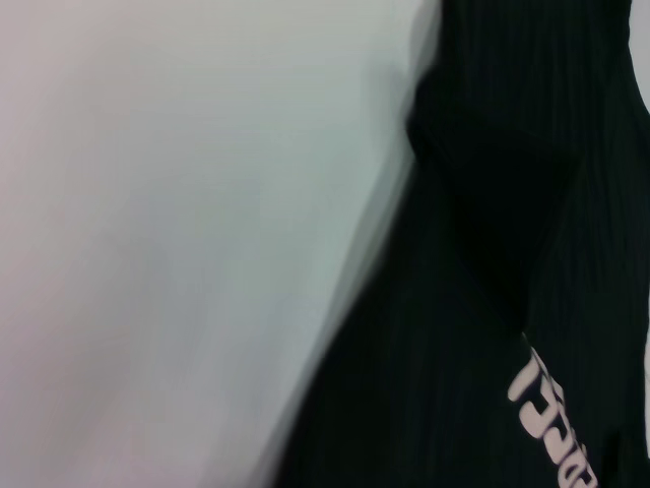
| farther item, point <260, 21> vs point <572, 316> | point <572, 316> |
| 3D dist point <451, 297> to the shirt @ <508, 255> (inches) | 1.2 |
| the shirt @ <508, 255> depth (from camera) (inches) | 10.7 |
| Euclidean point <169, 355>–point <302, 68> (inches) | 4.3 |
